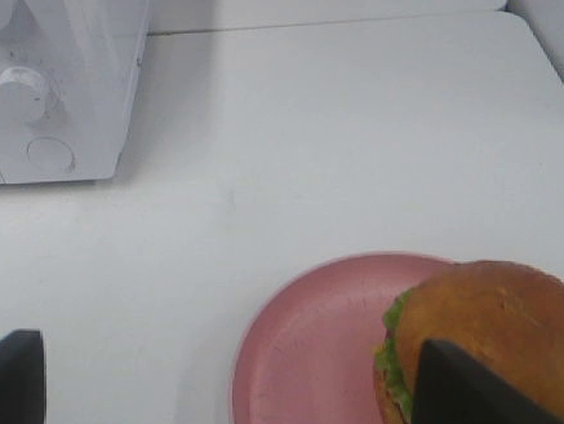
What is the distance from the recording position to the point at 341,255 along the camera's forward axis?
482mm

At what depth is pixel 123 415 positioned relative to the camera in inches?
15.74

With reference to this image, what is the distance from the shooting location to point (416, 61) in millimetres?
647

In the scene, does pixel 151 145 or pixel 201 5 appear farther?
pixel 201 5

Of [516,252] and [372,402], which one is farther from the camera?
[516,252]

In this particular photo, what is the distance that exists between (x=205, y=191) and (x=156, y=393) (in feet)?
0.59

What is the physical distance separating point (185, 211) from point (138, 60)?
19.8 cm

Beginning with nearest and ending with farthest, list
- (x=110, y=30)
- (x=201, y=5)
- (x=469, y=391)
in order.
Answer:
(x=469, y=391) < (x=110, y=30) < (x=201, y=5)

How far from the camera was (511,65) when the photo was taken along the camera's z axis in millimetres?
637

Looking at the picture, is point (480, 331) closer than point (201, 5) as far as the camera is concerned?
Yes

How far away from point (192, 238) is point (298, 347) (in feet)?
0.41

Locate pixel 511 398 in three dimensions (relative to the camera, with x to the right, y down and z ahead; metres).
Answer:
(0.035, 0.028, 0.102)

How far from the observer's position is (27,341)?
10.3cm

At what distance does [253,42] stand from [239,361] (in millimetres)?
389

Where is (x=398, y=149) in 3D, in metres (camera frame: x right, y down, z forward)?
(0.099, -0.054, 0.560)

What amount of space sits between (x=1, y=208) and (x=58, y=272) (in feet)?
0.31

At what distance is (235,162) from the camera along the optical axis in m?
0.56

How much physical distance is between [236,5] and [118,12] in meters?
0.21

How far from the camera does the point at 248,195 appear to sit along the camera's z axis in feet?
1.73

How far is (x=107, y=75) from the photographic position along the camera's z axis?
509mm

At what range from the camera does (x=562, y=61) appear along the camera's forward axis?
0.64 m

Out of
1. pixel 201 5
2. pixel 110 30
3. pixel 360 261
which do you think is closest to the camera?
pixel 360 261

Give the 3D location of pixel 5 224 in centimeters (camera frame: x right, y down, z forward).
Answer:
(-22.5, 1.0, 51.4)
